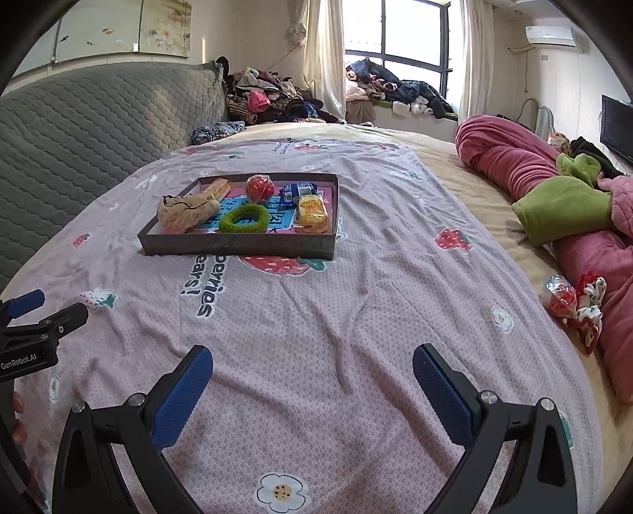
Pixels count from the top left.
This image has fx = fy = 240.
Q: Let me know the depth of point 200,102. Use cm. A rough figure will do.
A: around 107 cm
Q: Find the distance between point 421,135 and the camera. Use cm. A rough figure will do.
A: around 132 cm
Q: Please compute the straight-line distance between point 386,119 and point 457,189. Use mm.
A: around 2373 mm
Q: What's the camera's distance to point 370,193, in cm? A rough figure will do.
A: around 44 cm
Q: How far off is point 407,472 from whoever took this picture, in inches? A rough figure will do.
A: around 4 in
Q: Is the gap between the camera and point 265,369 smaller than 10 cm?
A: no
